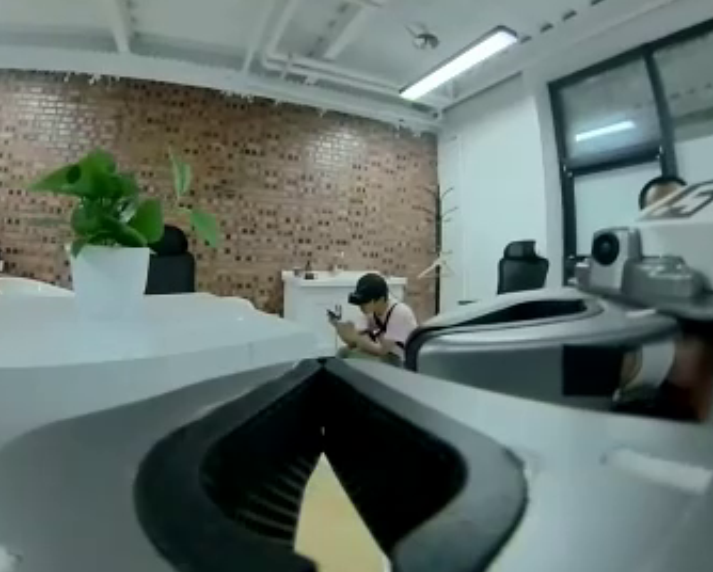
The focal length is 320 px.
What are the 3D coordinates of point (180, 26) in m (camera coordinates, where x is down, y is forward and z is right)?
(-2.166, 1.943, -1.520)

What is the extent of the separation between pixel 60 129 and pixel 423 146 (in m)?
3.753

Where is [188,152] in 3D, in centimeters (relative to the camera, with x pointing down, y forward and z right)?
(-109.9, 237.4, -144.2)

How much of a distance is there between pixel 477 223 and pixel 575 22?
81.54 inches

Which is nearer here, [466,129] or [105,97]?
[105,97]

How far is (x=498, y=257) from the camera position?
299.5 cm

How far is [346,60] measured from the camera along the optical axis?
2663 millimetres

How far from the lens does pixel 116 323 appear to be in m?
0.323

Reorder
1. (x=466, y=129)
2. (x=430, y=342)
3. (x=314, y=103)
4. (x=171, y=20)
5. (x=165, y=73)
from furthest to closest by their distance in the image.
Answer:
(x=466, y=129) > (x=314, y=103) > (x=165, y=73) > (x=171, y=20) > (x=430, y=342)

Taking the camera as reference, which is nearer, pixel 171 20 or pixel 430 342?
pixel 430 342

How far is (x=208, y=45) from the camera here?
2265 mm

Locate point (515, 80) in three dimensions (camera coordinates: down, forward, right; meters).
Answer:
(-1.921, 2.564, 1.607)

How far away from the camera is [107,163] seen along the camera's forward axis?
27.7cm

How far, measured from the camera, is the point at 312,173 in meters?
2.951

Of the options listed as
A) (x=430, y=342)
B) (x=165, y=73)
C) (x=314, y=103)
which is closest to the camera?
(x=430, y=342)

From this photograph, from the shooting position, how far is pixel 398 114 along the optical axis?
3.218 m

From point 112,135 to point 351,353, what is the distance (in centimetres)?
258.8

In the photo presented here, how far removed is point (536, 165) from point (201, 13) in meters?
3.172

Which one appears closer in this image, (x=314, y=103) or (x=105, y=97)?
(x=105, y=97)

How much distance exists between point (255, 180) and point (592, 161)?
303.2cm

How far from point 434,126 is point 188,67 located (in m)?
2.788

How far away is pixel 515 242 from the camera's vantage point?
8.877 feet

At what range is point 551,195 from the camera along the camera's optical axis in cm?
255.4
